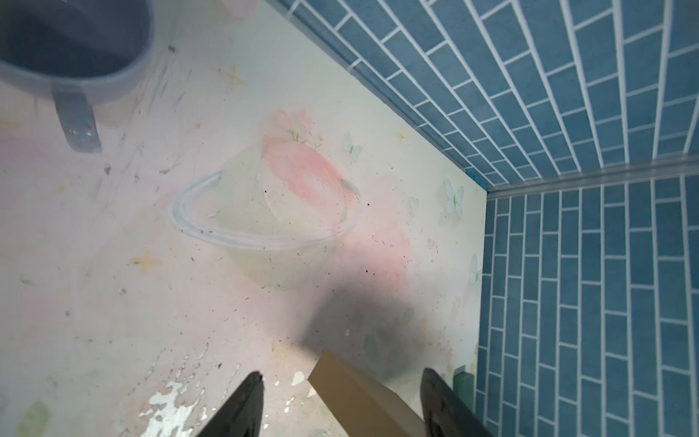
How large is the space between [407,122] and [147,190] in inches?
19.61

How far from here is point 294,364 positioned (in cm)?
34.3

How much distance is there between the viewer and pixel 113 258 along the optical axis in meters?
0.227

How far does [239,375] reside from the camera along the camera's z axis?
297mm

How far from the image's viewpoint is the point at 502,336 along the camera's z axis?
29.75 inches

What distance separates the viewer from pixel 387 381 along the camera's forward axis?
0.469 m

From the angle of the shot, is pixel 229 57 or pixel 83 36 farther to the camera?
pixel 229 57

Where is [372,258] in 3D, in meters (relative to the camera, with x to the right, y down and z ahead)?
(0.060, 0.035, 0.450)

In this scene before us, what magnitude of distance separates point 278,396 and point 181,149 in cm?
30.5

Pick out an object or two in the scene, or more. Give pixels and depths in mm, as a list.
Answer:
- box (355, 397): 262 mm
- pale blue cup (75, 49): 207 mm

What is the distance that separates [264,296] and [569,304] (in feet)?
2.606

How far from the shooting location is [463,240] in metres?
0.691

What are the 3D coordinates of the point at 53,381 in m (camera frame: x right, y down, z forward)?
(-0.238, 0.109, 0.202)

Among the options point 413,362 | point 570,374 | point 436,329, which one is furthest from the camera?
point 570,374

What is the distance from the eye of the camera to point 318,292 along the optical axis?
37.2cm

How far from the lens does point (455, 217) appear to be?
26.16 inches

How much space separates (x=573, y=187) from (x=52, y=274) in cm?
103.7

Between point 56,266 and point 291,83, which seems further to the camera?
point 291,83
